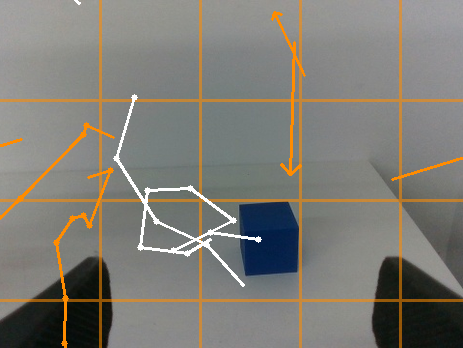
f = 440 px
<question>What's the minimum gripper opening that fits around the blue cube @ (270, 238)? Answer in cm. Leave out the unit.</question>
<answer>5</answer>
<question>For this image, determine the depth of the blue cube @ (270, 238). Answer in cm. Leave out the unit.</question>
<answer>40</answer>
